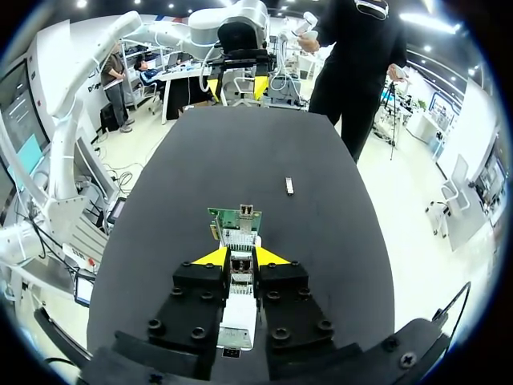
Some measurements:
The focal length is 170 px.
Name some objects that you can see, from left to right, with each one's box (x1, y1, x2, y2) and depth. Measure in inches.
white office chair: [139, 74, 159, 115], 90.6 in
white desk: [153, 66, 211, 125], 63.7 in
computer monitor: [167, 52, 180, 69], 80.2 in
computer monitor: [178, 52, 193, 63], 78.9 in
white desk: [298, 55, 317, 79], 149.4 in

